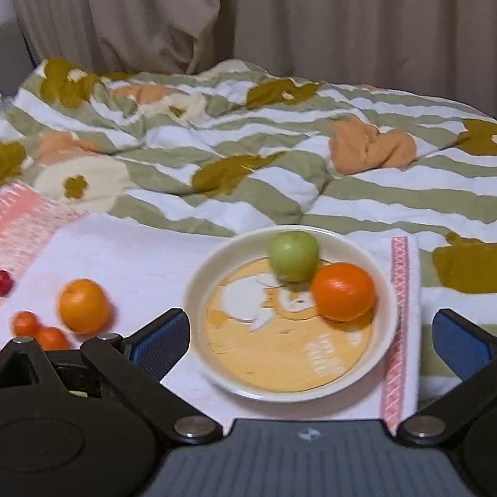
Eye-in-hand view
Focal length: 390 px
(1) Estimate the small green fruit at <295, 251>'s real width, not how big it looks in the image.
1. 0.050m
2. 0.087m
3. 0.151m
Solution: 1
(2) What's the distance to the plate from the camera position?
1. 0.657m
2. 0.416m
3. 1.038m
4. 1.641m
Solution: 2
(3) Determine the distance from the small green fruit at <295, 251> to the plate at <245, 249>.
1. 0.066m
2. 0.023m
3. 0.039m
Solution: 1
